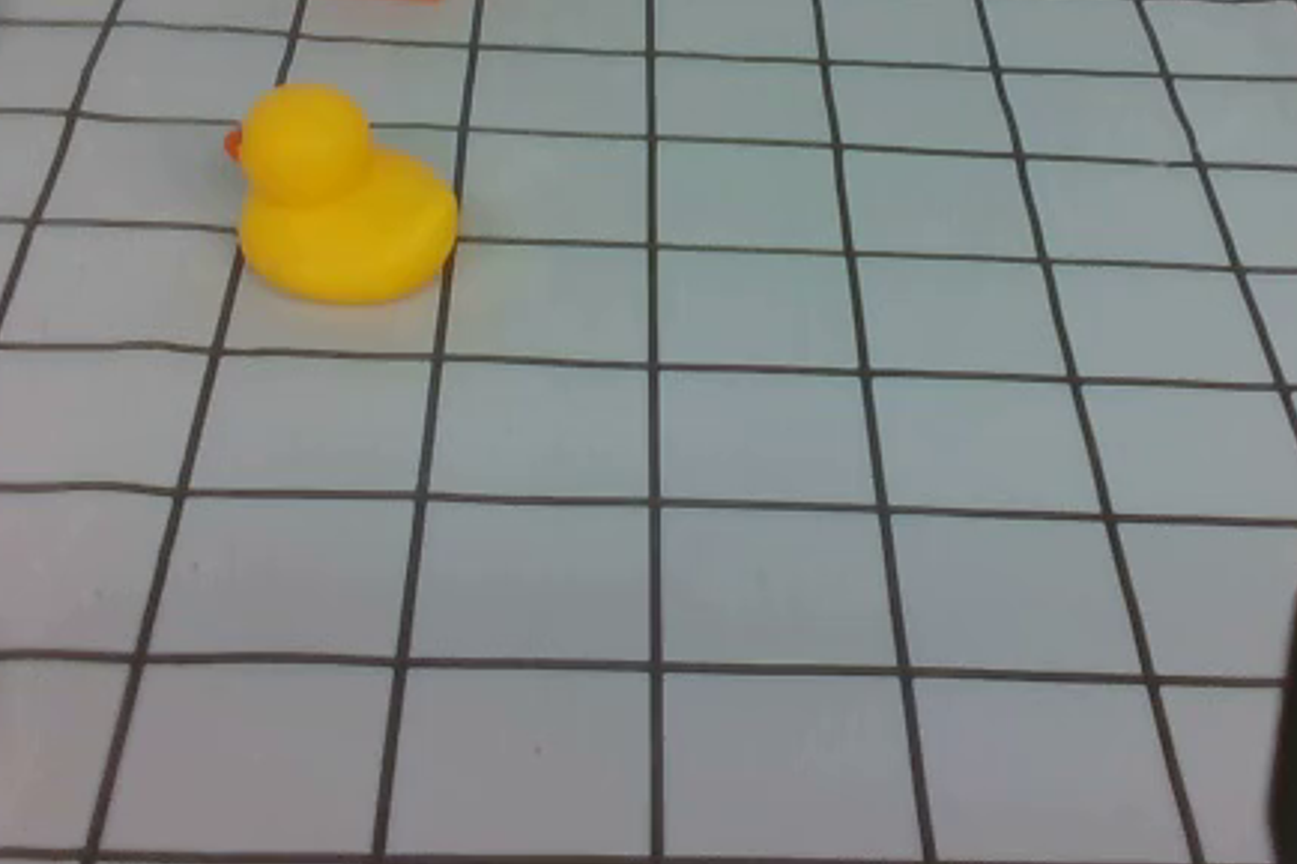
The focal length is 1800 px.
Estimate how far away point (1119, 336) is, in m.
0.409
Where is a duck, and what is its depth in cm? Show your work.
Position in the image: (345, 216)
Opposite edges: (239, 129), (416, 286)
Size in pixels = √((416 - 239)² + (286 - 129)²) = 237 px
True size ≈ 5.0 cm
Depth = focal length × true size / size in pixels = 1800 × 5.0 / 237 = 38.0 cm
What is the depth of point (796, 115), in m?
0.457
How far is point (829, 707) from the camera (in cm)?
33.1
